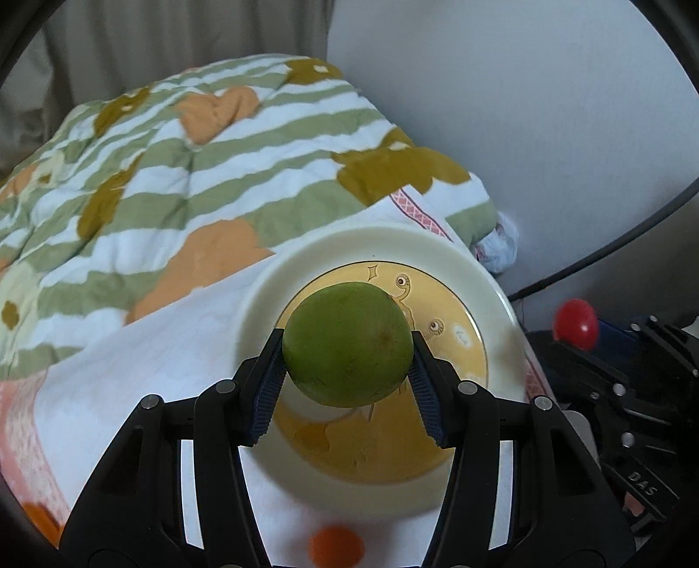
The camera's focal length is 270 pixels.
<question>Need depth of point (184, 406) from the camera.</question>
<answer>Approximately 6.7 cm.</answer>
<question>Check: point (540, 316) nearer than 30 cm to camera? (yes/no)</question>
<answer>no</answer>
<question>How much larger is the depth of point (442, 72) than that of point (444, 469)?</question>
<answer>The gap is 40.1 cm.</answer>
